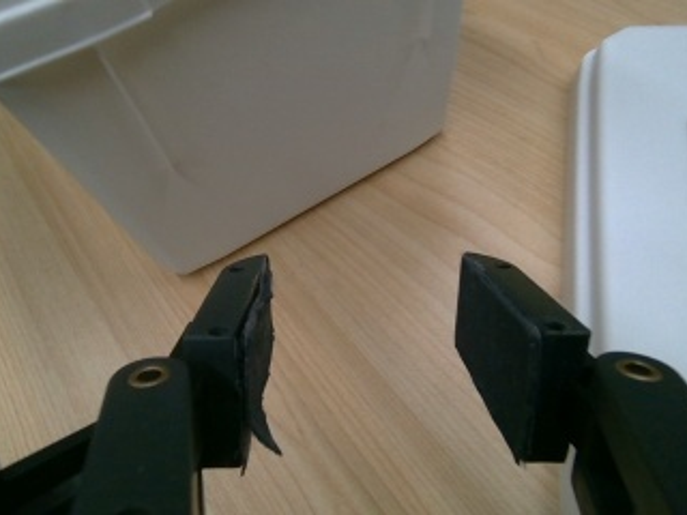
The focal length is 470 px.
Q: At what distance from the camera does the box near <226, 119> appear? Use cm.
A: 15.3 centimeters
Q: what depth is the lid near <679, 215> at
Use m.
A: 0.171 meters
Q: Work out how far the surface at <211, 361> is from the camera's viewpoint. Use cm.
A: 7.2 centimeters
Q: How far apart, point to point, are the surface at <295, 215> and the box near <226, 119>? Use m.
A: 0.068 meters
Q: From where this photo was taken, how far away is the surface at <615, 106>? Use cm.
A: 20.1 centimeters
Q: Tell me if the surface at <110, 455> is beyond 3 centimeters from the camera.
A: yes
